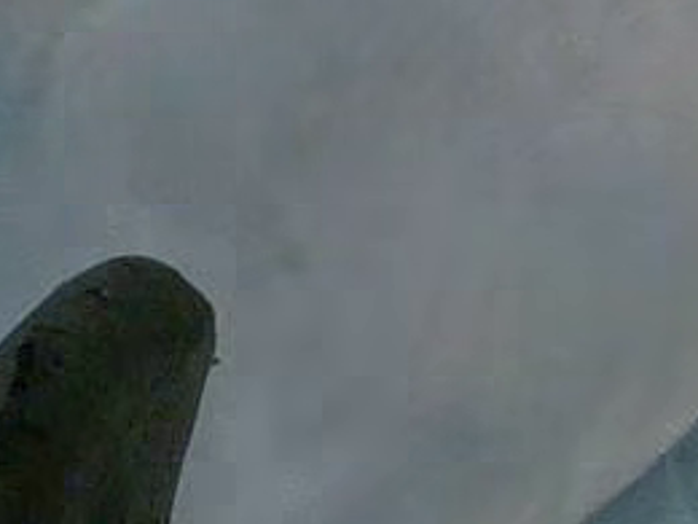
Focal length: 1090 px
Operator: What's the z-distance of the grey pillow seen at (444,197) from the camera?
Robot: 25.2cm
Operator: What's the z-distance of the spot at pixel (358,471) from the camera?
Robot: 24.6cm
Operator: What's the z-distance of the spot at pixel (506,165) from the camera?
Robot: 25.8cm
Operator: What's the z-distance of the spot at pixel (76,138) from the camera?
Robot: 22.4cm
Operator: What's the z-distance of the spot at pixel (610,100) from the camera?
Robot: 27.1cm
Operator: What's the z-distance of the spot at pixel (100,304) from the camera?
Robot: 9.3cm
